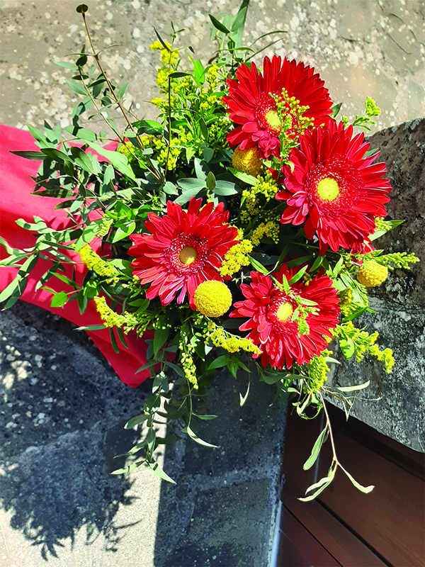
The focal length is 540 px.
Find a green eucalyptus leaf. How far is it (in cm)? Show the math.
Position in the image: (115, 160)
Edge pixels: (89, 142), (136, 179)
Apparent size = √((136 - 89)² + (179 - 142)²) = 60 px
Real size ≈ 5.1 cm
Distance = focal length · real size / apparent size = 540 · 5.1 / 60 = 45.9 cm
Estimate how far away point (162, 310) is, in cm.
52.4
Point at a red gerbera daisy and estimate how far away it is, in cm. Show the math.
Position in the image: (334, 187)
Edge pixels: (326, 126), (344, 248)
Apparent size = √((344 - 326)² + (248 - 126)²) = 123 px
Real size ≈ 10.1 cm
Distance = focal length · real size / apparent size = 540 · 10.1 / 123 = 44.3 cm
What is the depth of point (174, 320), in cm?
52.8
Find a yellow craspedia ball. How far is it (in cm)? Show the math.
Position in the image: (212, 298)
Edge pixels: (195, 291), (230, 305)
Apparent size = √((230 - 195)² + (305 - 291)²) = 38 px
Real size ≈ 3.0 cm
Distance = focal length · real size / apparent size = 540 · 3.0 / 38 = 42.6 cm
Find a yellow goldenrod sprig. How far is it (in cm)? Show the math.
Position in the image: (363, 344)
Edge pixels: (337, 326), (393, 363)
Apparent size = √((393 - 337)² + (363 - 326)²) = 67 px
Real size ≈ 6.2 cm
Distance = focal length · real size / apparent size = 540 · 6.2 / 67 = 50.0 cm
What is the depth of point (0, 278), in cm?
63.7
